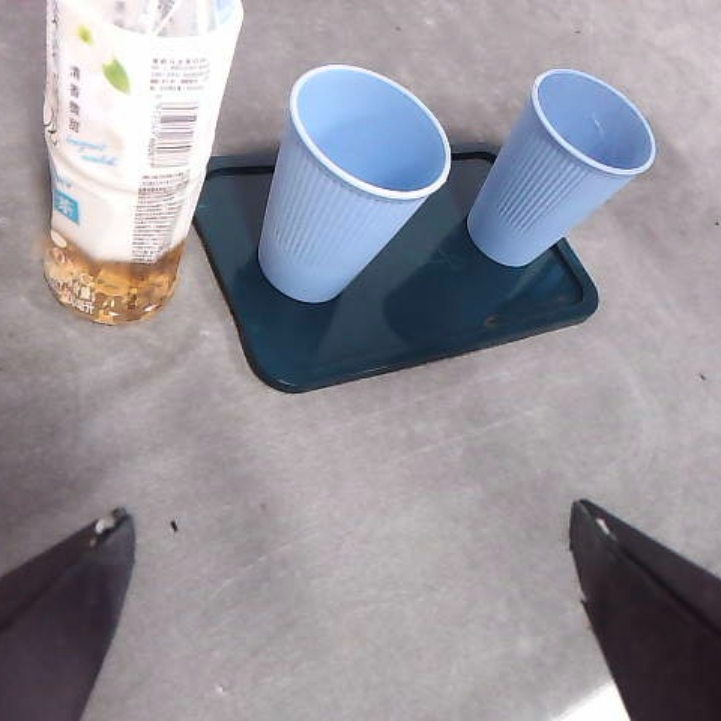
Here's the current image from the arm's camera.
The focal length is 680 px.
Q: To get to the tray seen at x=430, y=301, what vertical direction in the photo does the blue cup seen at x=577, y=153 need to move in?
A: down
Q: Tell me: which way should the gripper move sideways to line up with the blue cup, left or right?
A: right
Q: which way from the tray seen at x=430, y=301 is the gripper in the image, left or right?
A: left
